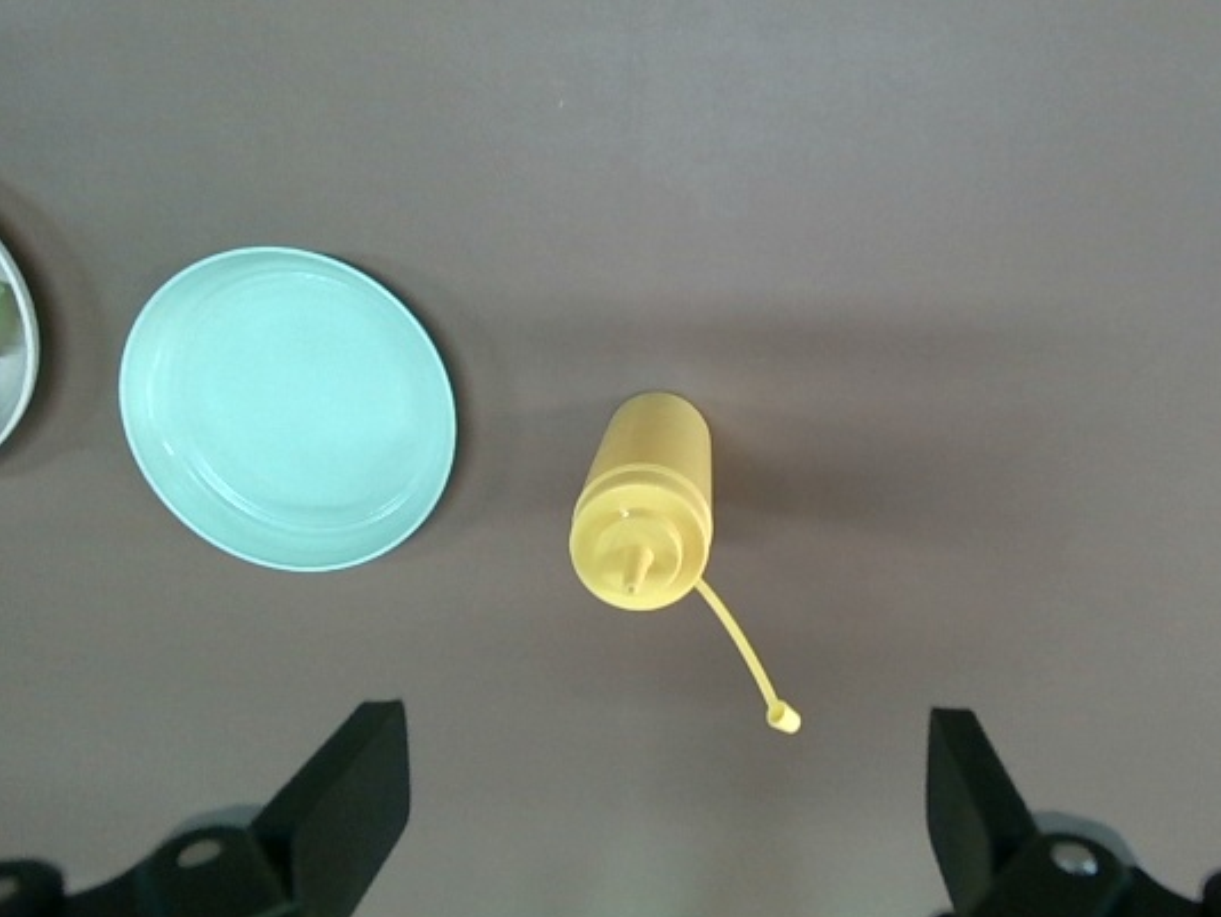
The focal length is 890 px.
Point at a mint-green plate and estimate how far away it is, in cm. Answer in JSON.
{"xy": [284, 394], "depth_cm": 53.6}
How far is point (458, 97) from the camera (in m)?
0.500
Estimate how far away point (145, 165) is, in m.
0.510
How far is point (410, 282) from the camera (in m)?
0.527
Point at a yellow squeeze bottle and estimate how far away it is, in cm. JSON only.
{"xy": [645, 508], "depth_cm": 38.8}
